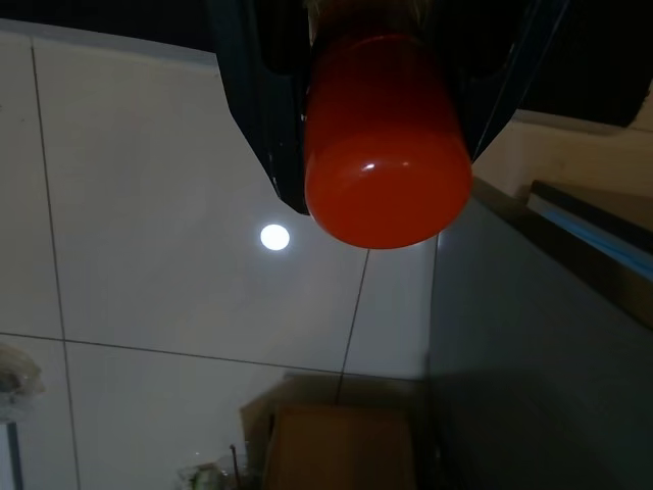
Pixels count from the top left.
### The red-orange round-ended container: how long? I need it in meters. No need to be exact. Leave out the unit.
0.04

### 0.06 m: is the red-orange round-ended container wider than that? Write 1 for yes and 0 for no.
0

### Where along the depth axis is the red-orange round-ended container, counting from the camera? I need it in meters. No need to be exact. Leave out the unit.
0.06

